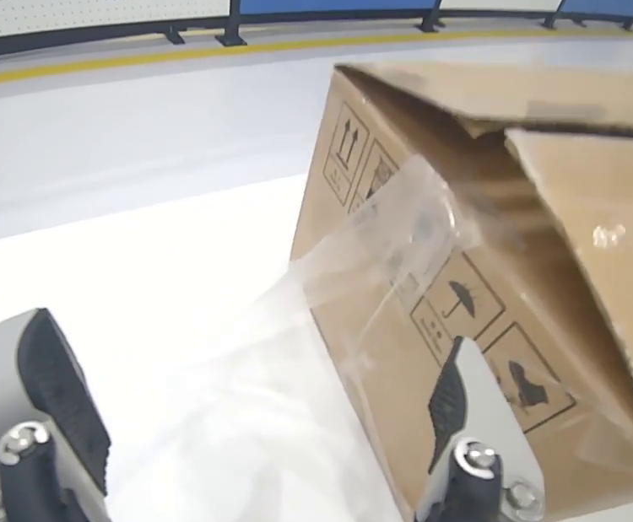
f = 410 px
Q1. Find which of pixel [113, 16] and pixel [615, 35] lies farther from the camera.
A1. Pixel [615, 35].

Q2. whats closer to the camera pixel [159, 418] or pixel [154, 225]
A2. Pixel [159, 418].

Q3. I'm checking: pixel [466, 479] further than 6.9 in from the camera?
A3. No.

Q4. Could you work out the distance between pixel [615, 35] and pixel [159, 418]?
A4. About 209.0 in.

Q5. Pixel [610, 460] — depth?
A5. About 5.6 in.

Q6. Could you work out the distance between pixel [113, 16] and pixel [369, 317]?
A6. About 88.3 in.

